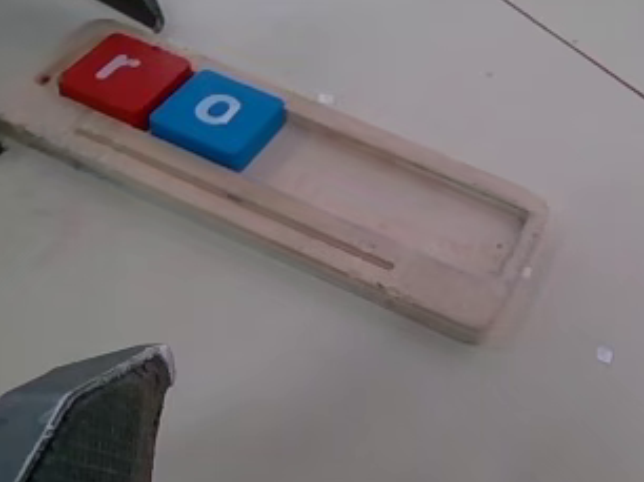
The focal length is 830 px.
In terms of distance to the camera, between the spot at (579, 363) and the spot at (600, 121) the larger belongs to the spot at (600, 121).
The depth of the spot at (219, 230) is 248 millimeters.
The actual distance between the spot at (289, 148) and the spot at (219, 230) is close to 35 millimeters.
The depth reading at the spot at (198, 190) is 248 millimeters.
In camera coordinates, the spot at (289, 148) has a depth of 262 millimeters.
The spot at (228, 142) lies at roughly 251 millimeters from the camera.
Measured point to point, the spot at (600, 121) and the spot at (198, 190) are 141 millimeters apart.
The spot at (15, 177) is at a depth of 254 millimeters.
